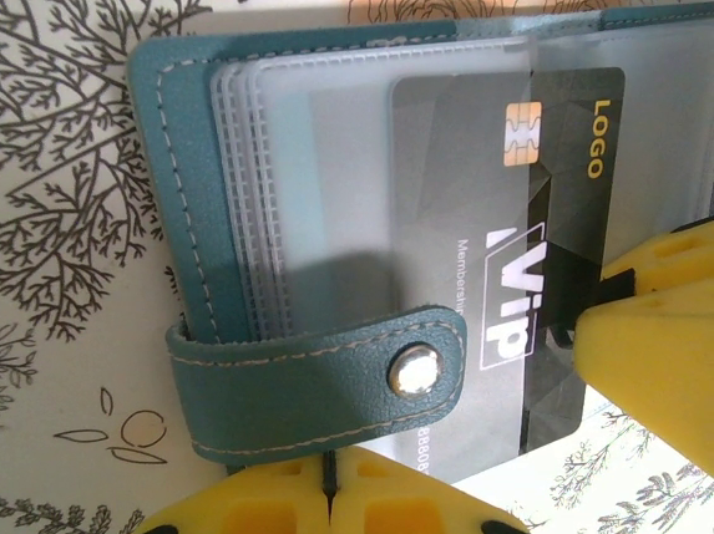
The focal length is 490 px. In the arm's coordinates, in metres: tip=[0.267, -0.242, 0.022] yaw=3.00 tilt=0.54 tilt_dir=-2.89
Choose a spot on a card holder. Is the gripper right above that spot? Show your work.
Card holder: at (185, 179)
Spot straight below the gripper: (307, 447)
Offset right in the image ~ -0.023 m
Offset up in the image ~ 0.055 m
Image right, in the arm's axes = (cos(yaw), sin(yaw)) = (cos(3.00), sin(3.00)) = (-0.990, 0.141)
Image up, in the arm's axes = (-sin(yaw), cos(yaw)) = (-0.141, -0.990)
Move = offset right * image right + offset up * image up = -0.023 * (-0.990, 0.141) + 0.055 * (-0.141, -0.990) = (0.015, -0.058) m
Goal = tip + move = (0.267, -0.242) + (0.015, -0.058) = (0.282, -0.300) m
Distance to move = sqrt(0.015**2 + (-0.058)**2) = 0.060 m
Lined up (within 0.02 m)? 0.060 >= 0.02, so no
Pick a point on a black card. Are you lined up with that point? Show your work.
Black card: at (502, 242)
Spot straight below the gripper: (307, 447)
Offset right in the image ~ 0.037 m
Offset up in the image ~ 0.042 m
Image right, in the arm's axes = (cos(yaw), sin(yaw)) = (cos(3.00), sin(3.00)) = (-0.990, 0.141)
Image up, in the arm's axes = (-sin(yaw), cos(yaw)) = (-0.141, -0.990)
Move = offset right * image right + offset up * image up = 0.037 * (-0.990, 0.141) + 0.042 * (-0.141, -0.990) = (-0.043, -0.036) m
Goal = tip + move = (0.267, -0.242) + (-0.043, -0.036) = (0.224, -0.278) m
Distance to move = sqrt((-0.043)**2 + (-0.036)**2) = 0.056 m
Lined up (within 0.02 m)? 0.056 >= 0.02, so no
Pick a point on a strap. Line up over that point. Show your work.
Strap: at (303, 390)
Spot straight below the gripper: (307, 447)
Offset right in the image ~ -0.009 m
Offset up in the image ~ 0.024 m
Image right, in the arm's axes = (cos(yaw), sin(yaw)) = (cos(3.00), sin(3.00)) = (-0.990, 0.141)
Image up, in the arm's axes = (-sin(yaw), cos(yaw)) = (-0.141, -0.990)
Move = offset right * image right + offset up * image up = -0.009 * (-0.990, 0.141) + 0.024 * (-0.141, -0.990) = (0.006, -0.025) m
Goal = tip + move = (0.267, -0.242) + (0.006, -0.025) = (0.273, -0.267) m
Distance to move = sqrt(0.006**2 + (-0.025)**2) = 0.026 m
Lined up before the move (within 0.02 m)? 0.026 >= 0.02, so no
